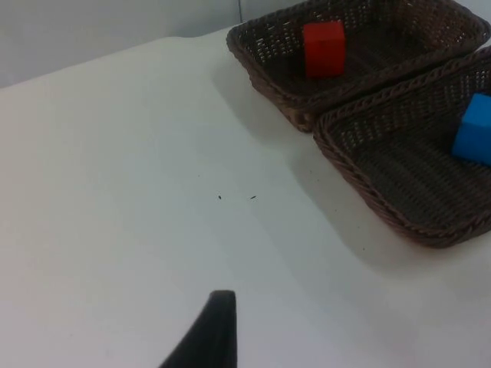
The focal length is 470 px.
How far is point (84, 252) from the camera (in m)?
0.488
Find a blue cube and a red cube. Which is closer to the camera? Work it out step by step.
Blue cube: at (475, 130), depth ≈ 48.0 cm
Red cube: at (322, 48), depth ≈ 58.1 cm
Depths: 48.0 < 58.1
Closer to the camera: blue cube
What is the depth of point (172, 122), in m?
0.612
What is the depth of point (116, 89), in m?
0.668
